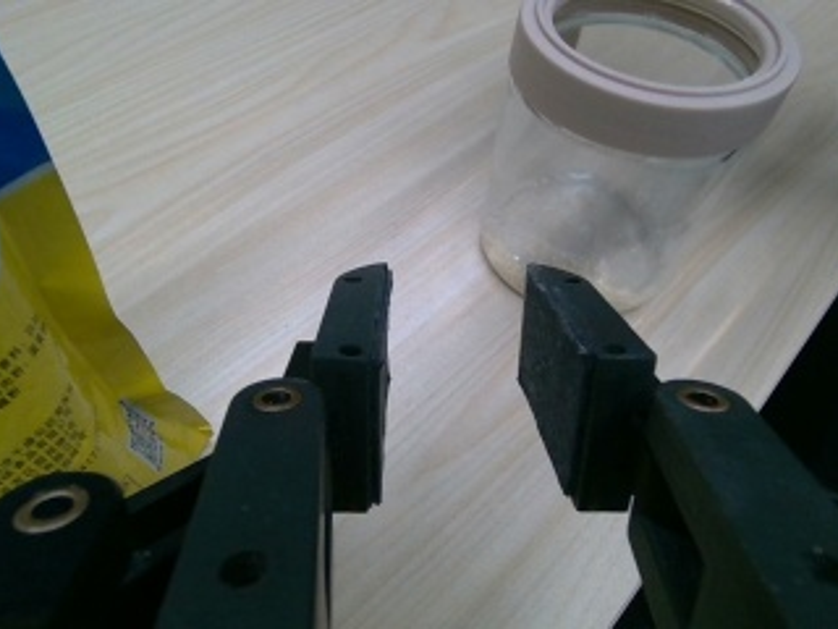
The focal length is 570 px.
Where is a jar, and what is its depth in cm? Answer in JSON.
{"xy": [690, 61], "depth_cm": 18.7}
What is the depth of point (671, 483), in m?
0.068
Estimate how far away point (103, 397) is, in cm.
12.7
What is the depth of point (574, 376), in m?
0.081
